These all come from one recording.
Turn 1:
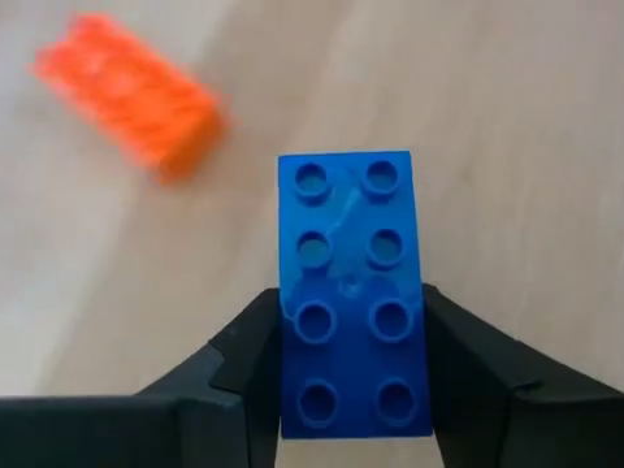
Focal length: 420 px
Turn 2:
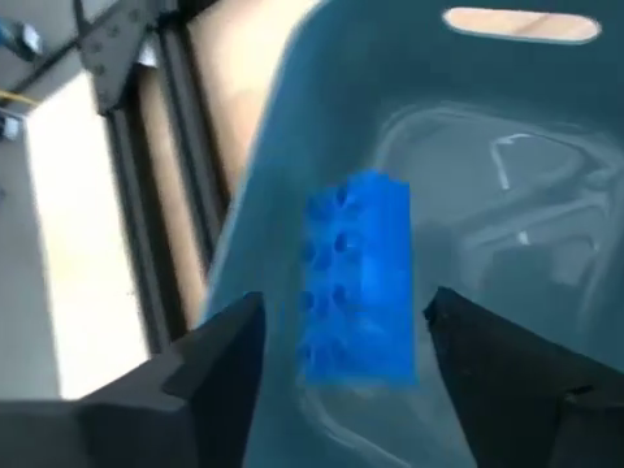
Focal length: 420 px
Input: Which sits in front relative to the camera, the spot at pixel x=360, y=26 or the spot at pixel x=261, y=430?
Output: spot at pixel x=360, y=26
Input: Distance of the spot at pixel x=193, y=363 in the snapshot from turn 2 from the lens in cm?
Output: 6.7
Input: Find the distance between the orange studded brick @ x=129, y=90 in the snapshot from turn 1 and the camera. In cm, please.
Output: 14.4
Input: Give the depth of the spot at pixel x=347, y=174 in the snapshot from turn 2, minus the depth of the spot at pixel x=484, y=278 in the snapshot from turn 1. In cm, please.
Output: 6.7
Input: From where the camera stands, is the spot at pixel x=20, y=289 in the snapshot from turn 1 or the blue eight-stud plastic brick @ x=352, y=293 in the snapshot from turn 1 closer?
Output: blue eight-stud plastic brick @ x=352, y=293 in the snapshot from turn 1
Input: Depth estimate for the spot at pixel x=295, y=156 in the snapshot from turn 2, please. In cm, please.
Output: 17.4
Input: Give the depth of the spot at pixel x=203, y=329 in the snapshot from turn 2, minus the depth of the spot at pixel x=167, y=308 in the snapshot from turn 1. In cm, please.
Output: -6.5
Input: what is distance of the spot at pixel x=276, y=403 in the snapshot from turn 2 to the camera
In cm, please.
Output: 20.1
